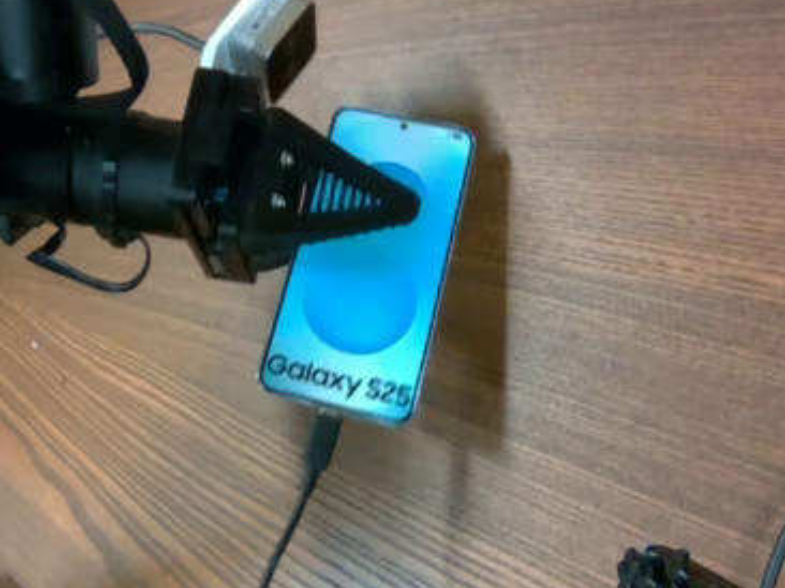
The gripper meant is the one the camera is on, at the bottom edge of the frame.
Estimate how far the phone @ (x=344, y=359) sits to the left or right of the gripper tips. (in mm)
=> 18 millimetres to the right
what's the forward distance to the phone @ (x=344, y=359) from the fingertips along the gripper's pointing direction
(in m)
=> 0.208 metres
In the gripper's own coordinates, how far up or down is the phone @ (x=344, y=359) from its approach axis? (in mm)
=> 75 millimetres down
